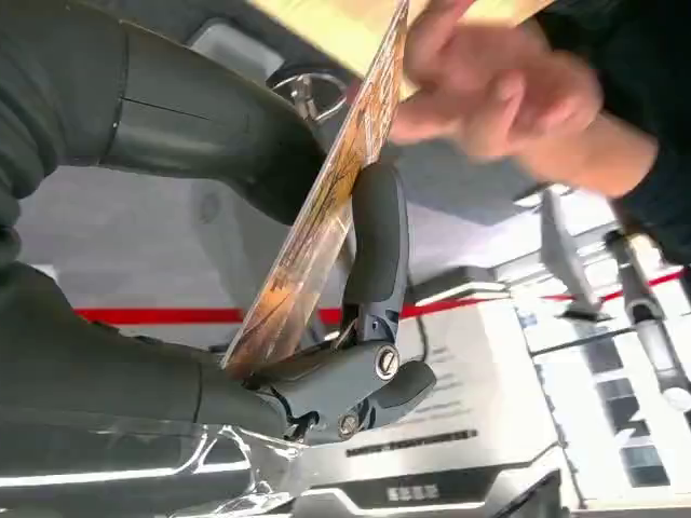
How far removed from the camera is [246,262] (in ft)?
3.841

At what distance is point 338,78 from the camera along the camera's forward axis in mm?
1697

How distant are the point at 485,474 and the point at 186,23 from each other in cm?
457.6

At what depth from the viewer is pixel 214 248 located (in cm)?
125.7

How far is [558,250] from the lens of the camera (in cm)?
323.0

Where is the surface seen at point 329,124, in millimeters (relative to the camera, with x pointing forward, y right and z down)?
(2023, -68, -581)

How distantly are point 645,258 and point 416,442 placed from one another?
387.1 centimetres

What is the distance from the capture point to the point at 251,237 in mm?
1214

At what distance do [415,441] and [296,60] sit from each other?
4.350 m

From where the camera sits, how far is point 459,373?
473.3 cm

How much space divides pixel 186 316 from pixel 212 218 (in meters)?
0.314

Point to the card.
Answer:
(328, 199)

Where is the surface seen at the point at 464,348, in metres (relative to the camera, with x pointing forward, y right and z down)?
(4.732, 1.205, 0.902)

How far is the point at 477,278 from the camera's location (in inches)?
200.99

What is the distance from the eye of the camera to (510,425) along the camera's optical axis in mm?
4450
